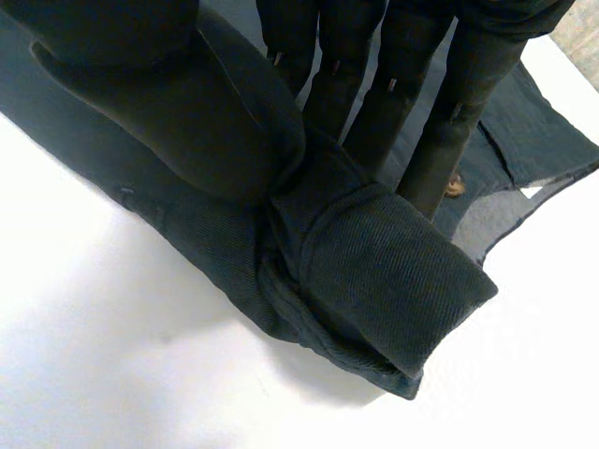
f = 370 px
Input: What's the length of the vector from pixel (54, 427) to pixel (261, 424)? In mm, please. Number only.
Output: 96
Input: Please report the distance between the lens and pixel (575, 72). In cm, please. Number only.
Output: 57.4
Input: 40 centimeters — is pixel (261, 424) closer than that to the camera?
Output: Yes.
